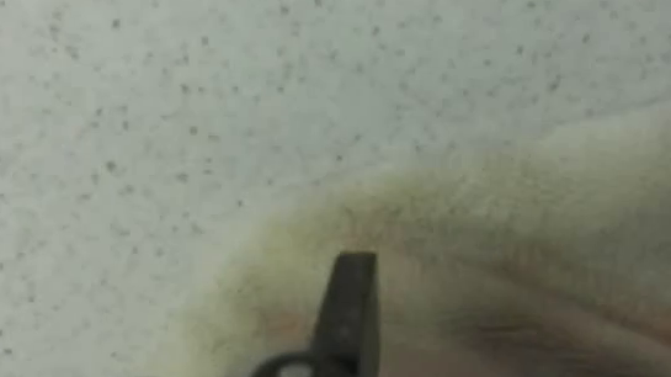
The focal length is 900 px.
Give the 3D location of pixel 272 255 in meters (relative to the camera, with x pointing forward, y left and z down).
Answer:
(0.223, 0.015, 0.016)

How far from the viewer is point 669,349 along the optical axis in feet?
0.67

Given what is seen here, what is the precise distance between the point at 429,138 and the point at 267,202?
4.3 centimetres

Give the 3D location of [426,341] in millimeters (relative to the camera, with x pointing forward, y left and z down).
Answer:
(214, -22, 36)

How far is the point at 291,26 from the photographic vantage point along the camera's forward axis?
0.20 m

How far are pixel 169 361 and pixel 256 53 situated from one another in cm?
9.1

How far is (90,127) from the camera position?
223mm

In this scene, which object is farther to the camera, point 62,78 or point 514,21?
point 62,78

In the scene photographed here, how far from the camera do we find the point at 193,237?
0.752ft

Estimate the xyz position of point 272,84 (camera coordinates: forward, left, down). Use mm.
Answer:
(207, 14, -24)

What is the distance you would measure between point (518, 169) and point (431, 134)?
0.84 inches

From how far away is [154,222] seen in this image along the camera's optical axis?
0.755 feet

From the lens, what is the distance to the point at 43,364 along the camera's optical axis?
25.8 cm

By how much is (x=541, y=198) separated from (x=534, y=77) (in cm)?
2.7

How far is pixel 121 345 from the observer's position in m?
0.25

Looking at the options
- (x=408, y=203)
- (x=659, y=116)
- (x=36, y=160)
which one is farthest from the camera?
(x=36, y=160)

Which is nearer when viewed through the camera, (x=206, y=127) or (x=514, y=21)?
(x=514, y=21)

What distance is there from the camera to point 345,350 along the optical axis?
126 millimetres

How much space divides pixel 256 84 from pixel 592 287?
90mm

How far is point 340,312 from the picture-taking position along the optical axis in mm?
134

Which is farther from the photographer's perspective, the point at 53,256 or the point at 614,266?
the point at 53,256

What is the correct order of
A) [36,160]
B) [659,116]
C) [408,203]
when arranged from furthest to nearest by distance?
[36,160], [408,203], [659,116]
